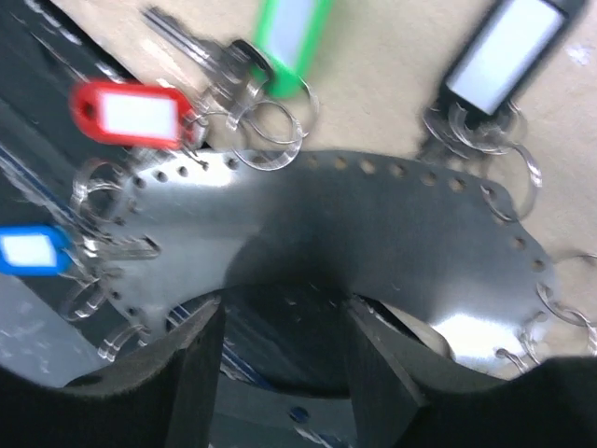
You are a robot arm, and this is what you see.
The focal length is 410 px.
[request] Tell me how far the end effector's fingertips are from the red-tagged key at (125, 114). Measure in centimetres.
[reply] 9.7 centimetres
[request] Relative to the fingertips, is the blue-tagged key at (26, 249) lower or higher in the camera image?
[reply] Higher
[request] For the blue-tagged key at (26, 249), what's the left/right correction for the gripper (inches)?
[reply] 4.4 inches left
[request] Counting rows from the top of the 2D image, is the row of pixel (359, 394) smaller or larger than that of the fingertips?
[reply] Larger
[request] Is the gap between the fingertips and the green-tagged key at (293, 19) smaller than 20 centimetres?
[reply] Yes
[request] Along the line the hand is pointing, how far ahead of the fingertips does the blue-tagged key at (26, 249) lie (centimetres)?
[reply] 4.3 centimetres
